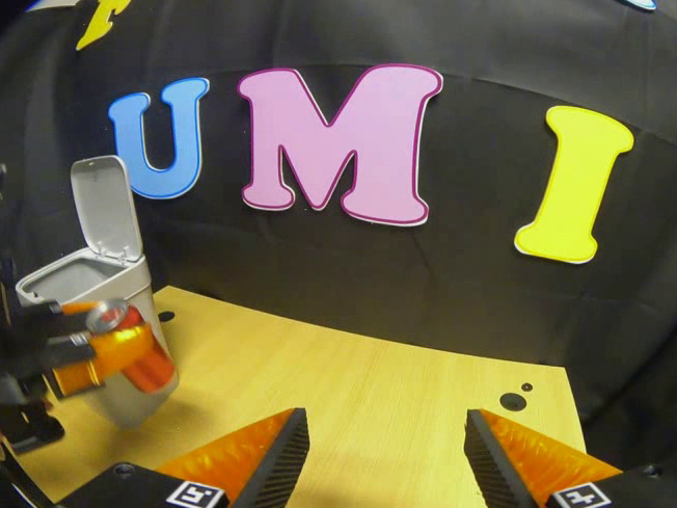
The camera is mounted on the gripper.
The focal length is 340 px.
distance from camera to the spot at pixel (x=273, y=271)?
~28.1 inches
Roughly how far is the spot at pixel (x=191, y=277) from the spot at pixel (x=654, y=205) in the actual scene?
~41.1 inches
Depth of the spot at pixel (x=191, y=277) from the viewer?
~32.8 inches
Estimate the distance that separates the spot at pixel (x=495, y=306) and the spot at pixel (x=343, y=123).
~18.0 inches
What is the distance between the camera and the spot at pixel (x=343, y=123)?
~19.6 inches
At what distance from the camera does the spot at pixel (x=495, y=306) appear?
~22.2 inches
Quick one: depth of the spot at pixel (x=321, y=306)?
~28.2 inches
